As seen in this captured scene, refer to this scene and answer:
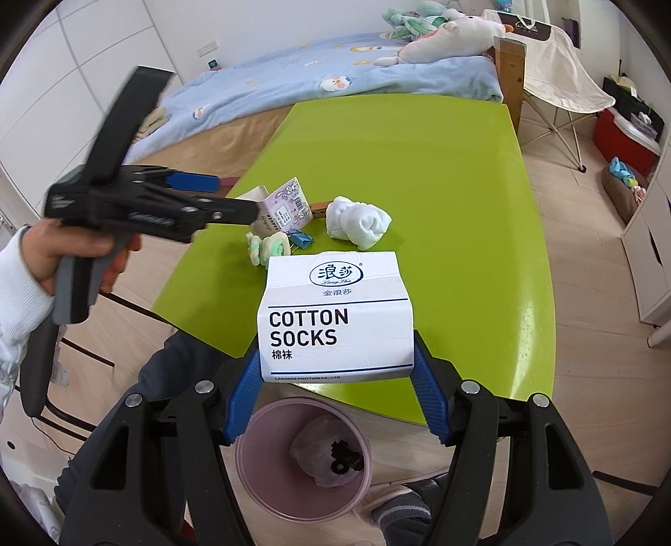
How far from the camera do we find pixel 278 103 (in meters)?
0.590

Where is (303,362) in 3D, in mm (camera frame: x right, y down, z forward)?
(-13, 37, 100)

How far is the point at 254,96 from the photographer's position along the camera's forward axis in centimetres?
61.8

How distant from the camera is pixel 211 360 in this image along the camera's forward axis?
397 mm

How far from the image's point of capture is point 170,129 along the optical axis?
789 mm

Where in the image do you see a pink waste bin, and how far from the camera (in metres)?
(260, 471), 0.332 metres

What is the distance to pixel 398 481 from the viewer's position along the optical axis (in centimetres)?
39.0

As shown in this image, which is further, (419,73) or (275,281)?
(419,73)

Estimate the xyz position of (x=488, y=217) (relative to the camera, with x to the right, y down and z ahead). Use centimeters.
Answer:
(16.5, -5.9, 23.9)

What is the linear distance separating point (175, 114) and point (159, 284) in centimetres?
97.7

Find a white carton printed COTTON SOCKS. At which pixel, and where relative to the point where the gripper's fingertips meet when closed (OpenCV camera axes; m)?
(336, 319), offset (-0.001, -0.018, -0.026)

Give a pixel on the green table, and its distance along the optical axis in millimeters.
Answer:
(419, 168), 304 millimeters

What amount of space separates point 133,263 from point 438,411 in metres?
1.498

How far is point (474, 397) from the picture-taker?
0.068 m

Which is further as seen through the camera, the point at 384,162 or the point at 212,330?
the point at 384,162

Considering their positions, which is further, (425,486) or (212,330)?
(425,486)

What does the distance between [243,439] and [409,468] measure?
1.125ft

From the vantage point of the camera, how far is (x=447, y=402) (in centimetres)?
6.9

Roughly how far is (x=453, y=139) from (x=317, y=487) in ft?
2.215

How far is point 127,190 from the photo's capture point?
121 millimetres
